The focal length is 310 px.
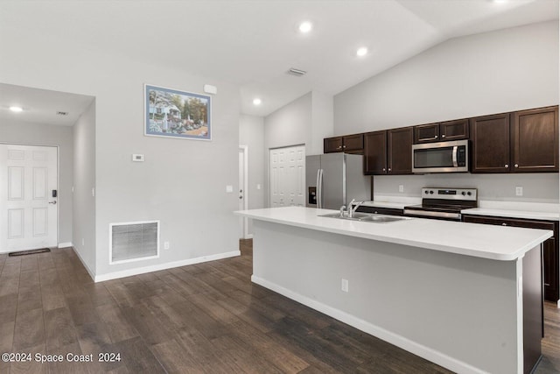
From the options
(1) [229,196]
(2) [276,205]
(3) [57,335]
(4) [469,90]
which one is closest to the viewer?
(3) [57,335]

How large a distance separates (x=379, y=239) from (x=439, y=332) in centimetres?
76

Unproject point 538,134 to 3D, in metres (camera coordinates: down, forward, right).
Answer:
(-0.58, 3.44, 2.84)

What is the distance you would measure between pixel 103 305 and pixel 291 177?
3.93 metres

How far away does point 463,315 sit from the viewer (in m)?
2.01

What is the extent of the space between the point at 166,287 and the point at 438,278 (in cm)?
295

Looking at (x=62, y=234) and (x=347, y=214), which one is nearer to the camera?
(x=347, y=214)

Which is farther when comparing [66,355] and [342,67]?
[342,67]

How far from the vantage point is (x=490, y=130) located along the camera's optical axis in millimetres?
3816

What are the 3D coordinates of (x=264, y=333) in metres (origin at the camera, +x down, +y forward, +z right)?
(1.21, 2.58, -0.13)

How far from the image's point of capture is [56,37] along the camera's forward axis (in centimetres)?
355

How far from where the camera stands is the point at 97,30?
137 inches

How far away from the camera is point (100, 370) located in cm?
211

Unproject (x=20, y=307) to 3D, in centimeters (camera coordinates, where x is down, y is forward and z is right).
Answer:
(121, 315, -261)

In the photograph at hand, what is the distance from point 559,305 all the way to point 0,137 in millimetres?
8032

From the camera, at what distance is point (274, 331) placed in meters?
2.61

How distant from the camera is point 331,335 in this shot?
2.53 m

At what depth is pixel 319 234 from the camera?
3.00 metres

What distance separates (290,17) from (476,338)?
343cm

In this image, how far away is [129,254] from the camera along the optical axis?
420 centimetres

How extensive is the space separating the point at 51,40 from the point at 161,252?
2886mm

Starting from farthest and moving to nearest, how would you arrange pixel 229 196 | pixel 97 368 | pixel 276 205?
1. pixel 276 205
2. pixel 229 196
3. pixel 97 368

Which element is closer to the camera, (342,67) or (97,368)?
(97,368)
